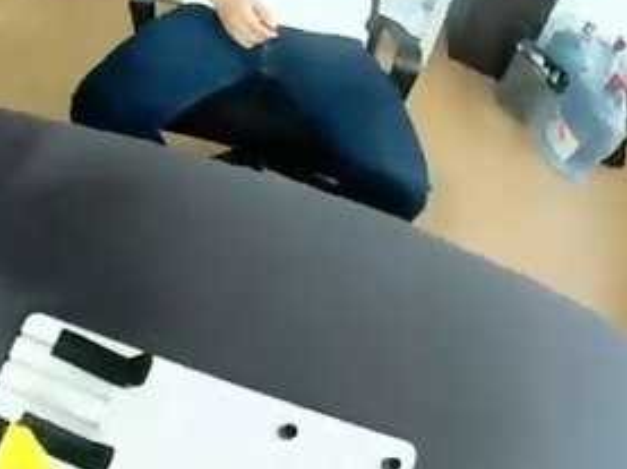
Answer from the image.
Along the viewing direction, how far away is point (105, 456) (centimeters)? No need to be exact.
23 cm.
What is the distance between the camera and point (1, 331) (centimeters)? No need to be exact.
29 cm.
In this image, which is closer: point (28, 207) or point (247, 454)?
Point (247, 454).
camera to point (177, 273) distance pls
(Unit: centimeters) No need to be exact.
35 cm.
What distance separates point (227, 390) from the camera (centimeters)? No need to be exact.
30 cm.
At what distance from the camera does point (318, 259) appear (centimeters)? No need to be exact.
38 cm.
From point (105, 456), how far is point (177, 273) (centimeters)? No need to be exact.
15 cm.
